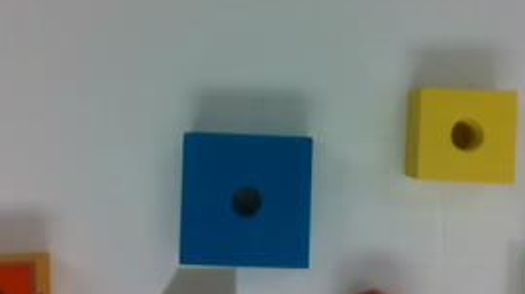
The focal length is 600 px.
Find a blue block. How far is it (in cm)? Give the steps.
Position in the image: (232, 171)
Opposite edges: (244, 264), (248, 135)
Apparent size = √((248 - 244)² + (264 - 135)²) = 129 px
Physical size ≈ 6.8 cm
Distance = focal length × physical size / apparent size = 600 × 6.8 / 129 = 31.6 cm
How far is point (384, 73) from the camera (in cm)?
34.7
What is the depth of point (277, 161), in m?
0.319
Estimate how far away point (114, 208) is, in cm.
34.6
